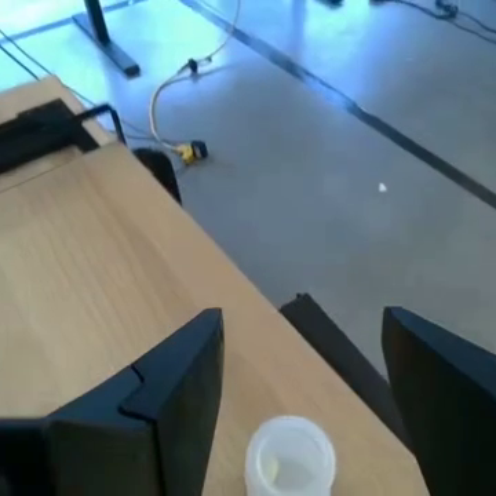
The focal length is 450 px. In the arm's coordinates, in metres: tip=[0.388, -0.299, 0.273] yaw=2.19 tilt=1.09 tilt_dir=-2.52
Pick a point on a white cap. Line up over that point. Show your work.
White cap: pixel (291, 453)
Going straight down, the gripper lands at: (297, 427)
Gap right in the image: about -0.002 m
Gap up in the image: about -0.008 m
Image right, in the arm's axes = (cos(yaw), sin(yaw)) = (cos(2.19), sin(2.19)) = (-0.580, 0.814)
Image up, in the arm's axes = (-sin(yaw), cos(yaw)) = (-0.814, -0.580)
Move = gap right * image right + gap up * image up = -0.002 * (-0.580, 0.814) + (-0.008) * (-0.814, -0.580) = (0.008, 0.003) m
Goal = tip + move = (0.388, -0.299) + (0.008, 0.003) = (0.396, -0.296) m
Length of the move = sqrt(0.008^2 + 0.003^2) = 0.009 m
Lined up before the move (within 0.02 m)? 0.009 < 0.02, so yes
